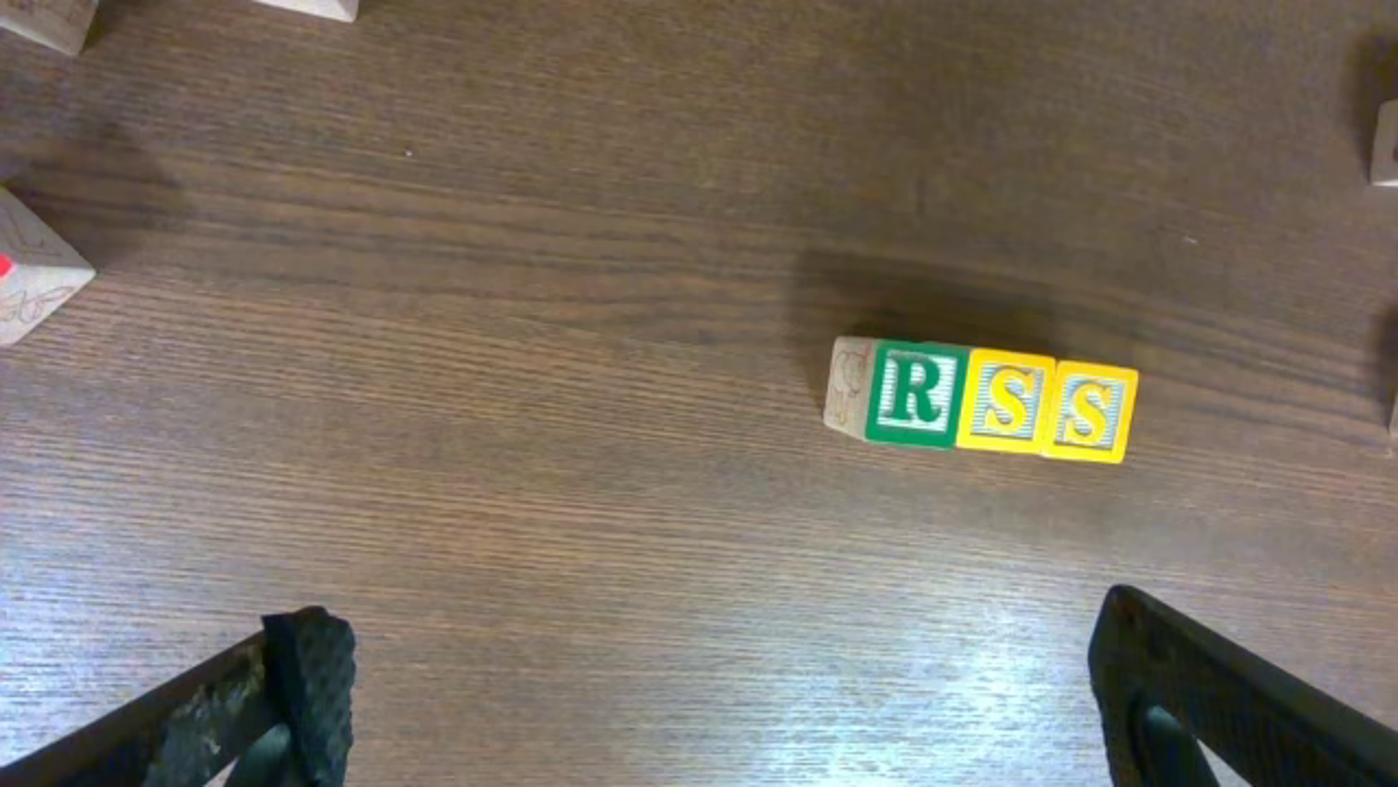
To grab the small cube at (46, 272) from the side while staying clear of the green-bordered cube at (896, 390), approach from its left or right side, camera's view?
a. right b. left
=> b.
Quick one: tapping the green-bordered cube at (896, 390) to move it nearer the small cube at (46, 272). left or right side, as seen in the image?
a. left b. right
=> b.
